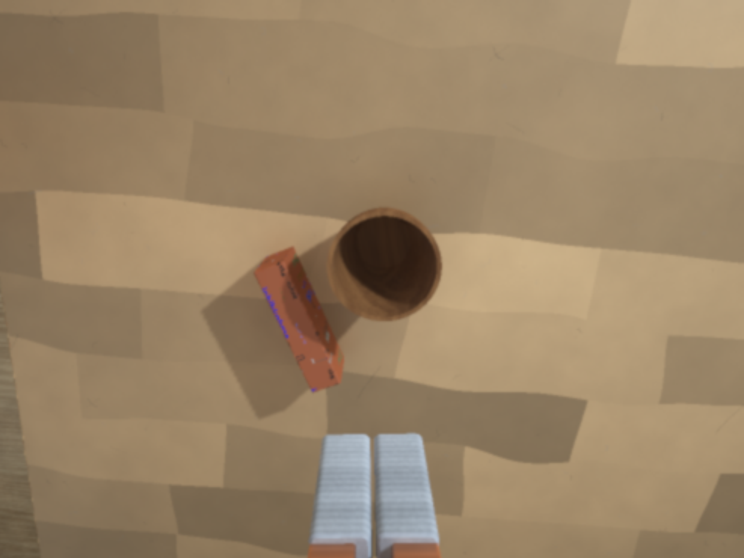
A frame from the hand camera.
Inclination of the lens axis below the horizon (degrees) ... 72°
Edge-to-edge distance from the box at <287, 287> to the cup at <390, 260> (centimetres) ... 2.6 cm
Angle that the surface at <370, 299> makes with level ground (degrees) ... 82°
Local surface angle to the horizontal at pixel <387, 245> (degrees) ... 0°
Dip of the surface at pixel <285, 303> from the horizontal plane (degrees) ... 0°
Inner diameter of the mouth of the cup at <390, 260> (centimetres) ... 5.5 cm
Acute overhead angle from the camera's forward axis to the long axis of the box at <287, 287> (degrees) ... 25°
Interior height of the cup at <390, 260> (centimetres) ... 5.7 cm
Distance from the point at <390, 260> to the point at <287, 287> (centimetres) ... 6.9 cm
